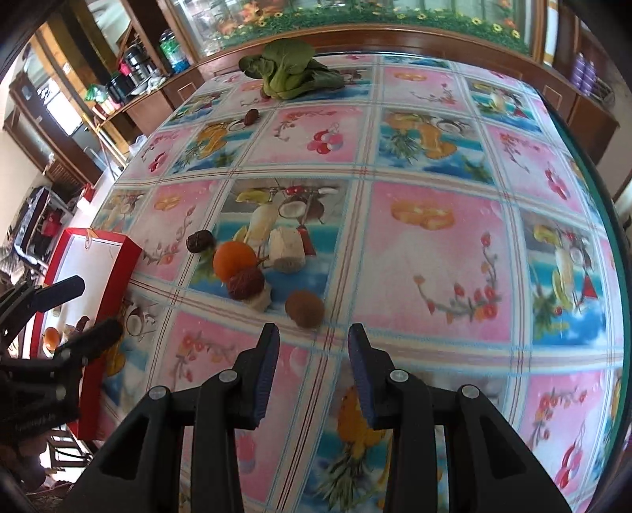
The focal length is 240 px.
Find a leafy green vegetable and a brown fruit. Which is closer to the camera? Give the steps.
Leafy green vegetable: pixel (286, 66), depth ≈ 26.1 cm
Brown fruit: pixel (303, 307), depth ≈ 15.1 cm
Comparison: 15.1 < 26.1
Closer: brown fruit
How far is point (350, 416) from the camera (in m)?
0.132
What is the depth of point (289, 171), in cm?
23.3
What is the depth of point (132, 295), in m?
0.212
